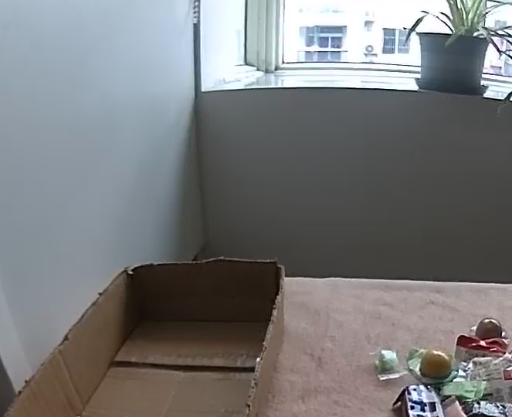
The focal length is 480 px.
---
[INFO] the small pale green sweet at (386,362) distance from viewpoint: 37.4 centimeters
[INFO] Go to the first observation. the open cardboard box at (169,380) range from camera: 38.4 centimeters
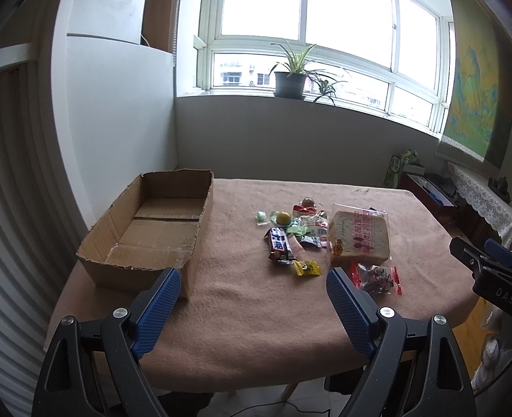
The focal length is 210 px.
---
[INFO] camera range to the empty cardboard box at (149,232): 33.2 centimeters
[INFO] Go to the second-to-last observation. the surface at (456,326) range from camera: 42.7 centimeters
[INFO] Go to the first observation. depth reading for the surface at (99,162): 58.1 centimeters
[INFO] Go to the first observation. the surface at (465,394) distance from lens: 31.9 centimeters
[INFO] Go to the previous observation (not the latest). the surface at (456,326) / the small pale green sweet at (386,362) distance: 10.4 centimeters
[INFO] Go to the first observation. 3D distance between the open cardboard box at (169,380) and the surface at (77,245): 22.2 centimeters
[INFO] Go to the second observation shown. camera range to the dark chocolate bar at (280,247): 30.4 centimeters
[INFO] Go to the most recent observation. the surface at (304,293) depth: 25.6 centimeters
